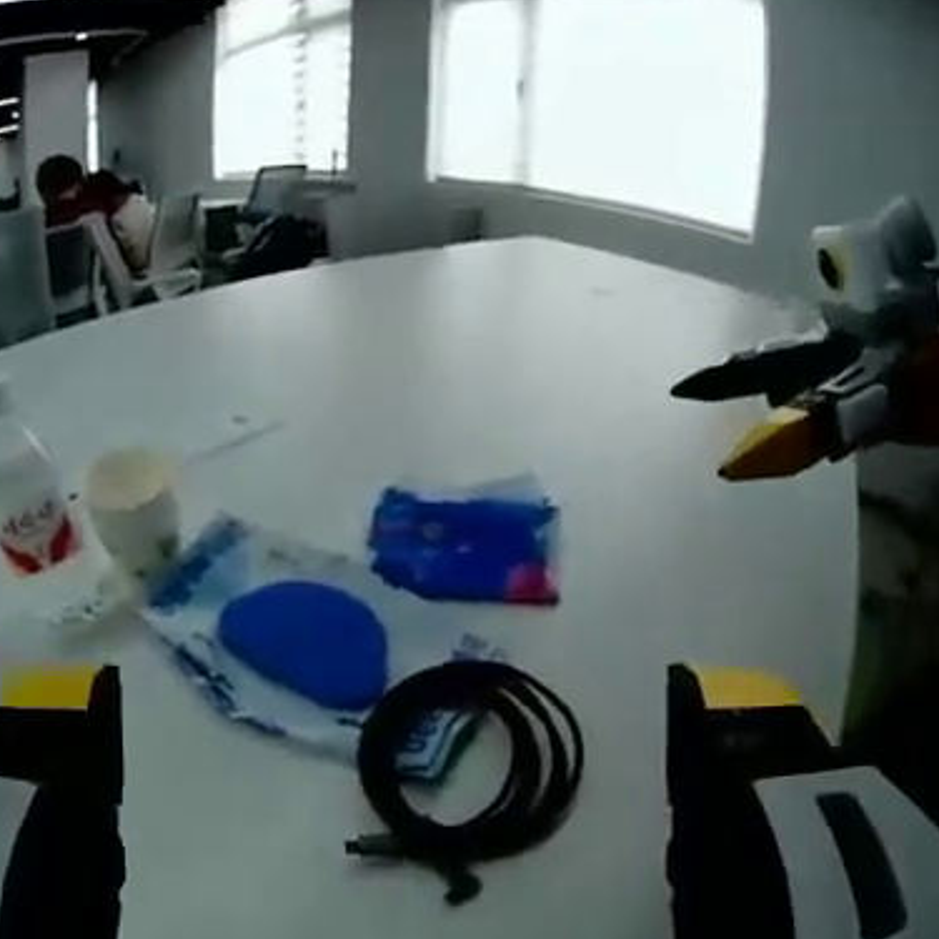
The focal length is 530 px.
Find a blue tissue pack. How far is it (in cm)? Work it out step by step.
Pixel: (469, 544)
Opposite edges: (366, 540), (557, 540)
Span in the image = 557 - 366 = 191 px
Physical span ~ 13.9 cm
Depth = focal length * physical span / span in the image = 530 * 13.9 / 191 = 38.6 cm
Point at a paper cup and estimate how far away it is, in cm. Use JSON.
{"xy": [133, 509], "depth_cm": 29.2}
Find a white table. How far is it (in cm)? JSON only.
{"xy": [469, 349], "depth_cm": 73.1}
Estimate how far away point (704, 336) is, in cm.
84.9
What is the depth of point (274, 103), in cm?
370.3
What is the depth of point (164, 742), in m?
0.231
